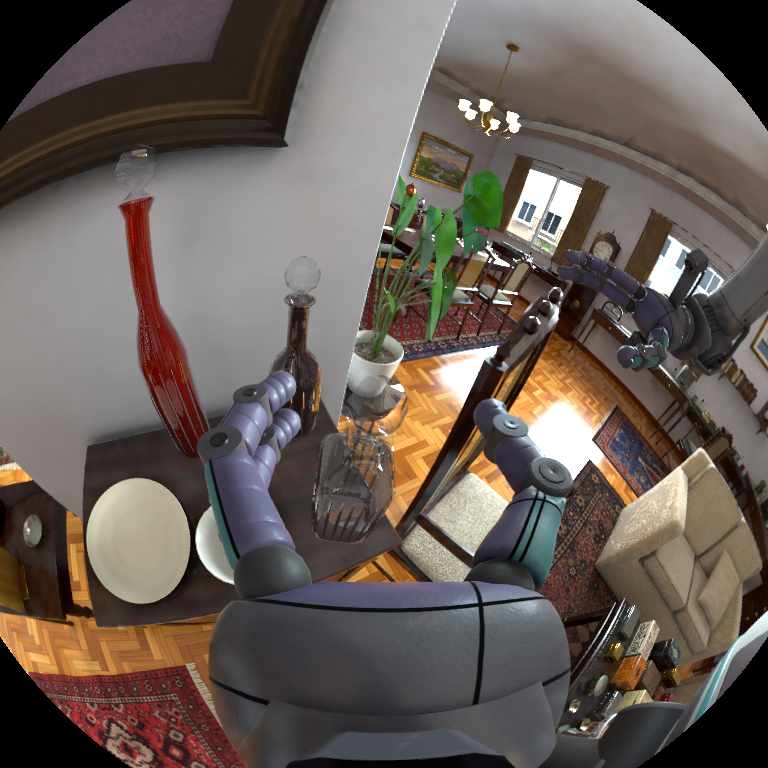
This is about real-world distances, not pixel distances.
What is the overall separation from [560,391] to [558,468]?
124.14 inches

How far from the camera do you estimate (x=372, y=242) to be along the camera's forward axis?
40.3 centimetres

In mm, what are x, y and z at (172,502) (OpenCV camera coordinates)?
(-316, 177, 303)

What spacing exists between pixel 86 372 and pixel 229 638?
1.677 ft

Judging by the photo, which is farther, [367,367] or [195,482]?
[367,367]

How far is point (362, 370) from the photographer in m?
0.909

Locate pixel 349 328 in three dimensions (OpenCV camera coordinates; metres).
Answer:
(-0.065, -0.104, 0.510)

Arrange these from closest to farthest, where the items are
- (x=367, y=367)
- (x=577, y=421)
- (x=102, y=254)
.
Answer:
(x=102, y=254)
(x=367, y=367)
(x=577, y=421)

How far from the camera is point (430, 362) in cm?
232.2

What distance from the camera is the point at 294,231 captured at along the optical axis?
32.9 centimetres

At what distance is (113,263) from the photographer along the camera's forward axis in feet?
0.675

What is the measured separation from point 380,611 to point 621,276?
240 millimetres

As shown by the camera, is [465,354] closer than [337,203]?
No

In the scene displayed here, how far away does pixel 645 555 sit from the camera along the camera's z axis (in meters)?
0.883

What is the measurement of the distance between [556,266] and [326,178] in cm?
502.6

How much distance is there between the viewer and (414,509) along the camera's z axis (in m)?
0.568

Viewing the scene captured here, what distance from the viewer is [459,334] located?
2711 millimetres

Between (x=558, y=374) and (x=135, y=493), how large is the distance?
3596mm

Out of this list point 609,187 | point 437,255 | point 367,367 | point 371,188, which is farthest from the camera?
point 609,187

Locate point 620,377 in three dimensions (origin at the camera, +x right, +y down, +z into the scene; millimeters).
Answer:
(3774, -104, 3292)

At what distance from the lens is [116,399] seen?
0.318 metres

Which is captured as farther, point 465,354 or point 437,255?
point 465,354

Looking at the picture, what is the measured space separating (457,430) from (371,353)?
606 mm
